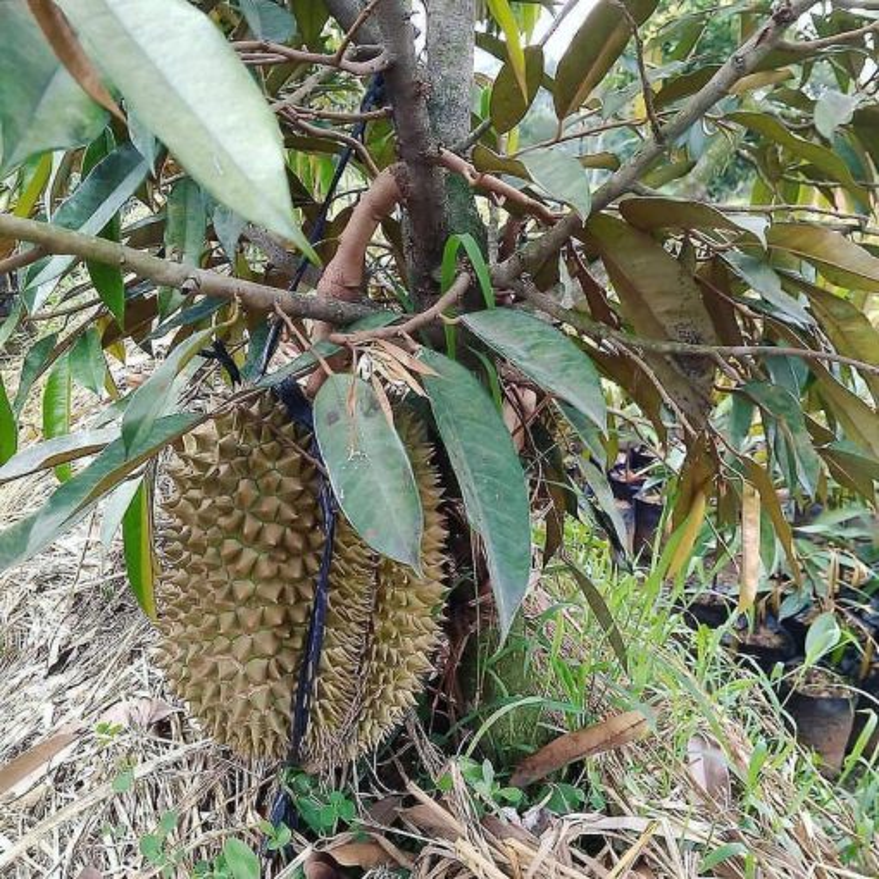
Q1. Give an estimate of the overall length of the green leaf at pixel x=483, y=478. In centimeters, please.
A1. 17.1 centimetres

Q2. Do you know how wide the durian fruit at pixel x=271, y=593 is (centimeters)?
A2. 21.9 centimetres

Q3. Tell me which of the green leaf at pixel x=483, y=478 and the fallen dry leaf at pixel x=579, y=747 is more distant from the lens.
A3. the fallen dry leaf

